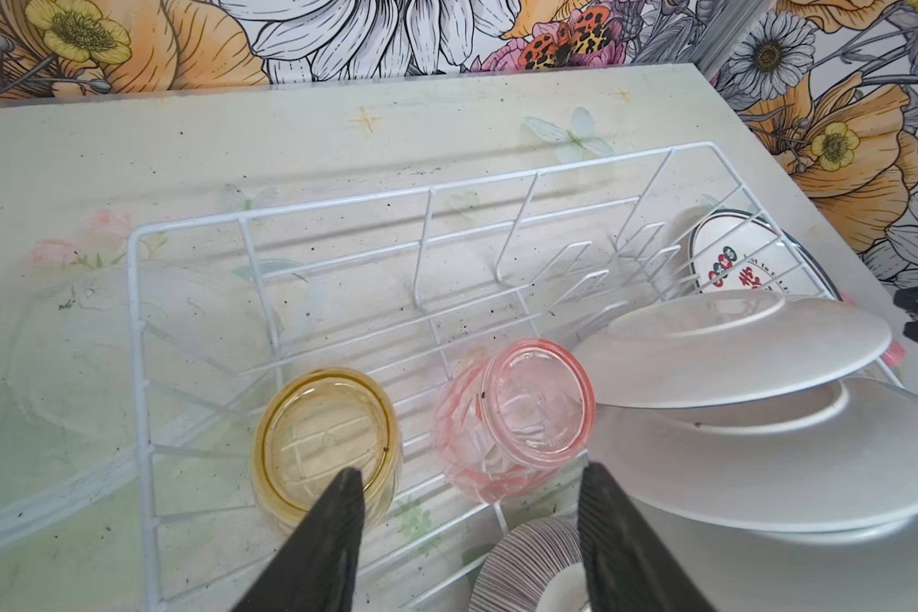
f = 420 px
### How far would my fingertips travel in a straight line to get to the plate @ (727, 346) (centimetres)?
Estimated at 19.5 cm.

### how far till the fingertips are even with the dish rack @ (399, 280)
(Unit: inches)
9.9 in forward.

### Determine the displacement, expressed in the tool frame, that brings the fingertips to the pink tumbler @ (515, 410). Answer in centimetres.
Shift 2.3 cm right, 7.5 cm down and 9.6 cm forward.

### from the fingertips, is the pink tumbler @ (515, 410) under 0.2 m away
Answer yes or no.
Yes

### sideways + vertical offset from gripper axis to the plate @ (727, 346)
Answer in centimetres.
The alignment correction needed for the plate @ (727, 346) in gripper coordinates is 14.1 cm right and 5.8 cm down.

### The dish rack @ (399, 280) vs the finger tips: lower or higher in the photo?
The dish rack @ (399, 280) is higher in the photo.

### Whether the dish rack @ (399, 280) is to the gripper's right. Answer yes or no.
No

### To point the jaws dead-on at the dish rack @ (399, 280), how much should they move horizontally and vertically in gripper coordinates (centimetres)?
To line the gripper up with the dish rack @ (399, 280) in its own frame, it should move 6.0 cm left and 9.3 cm down.

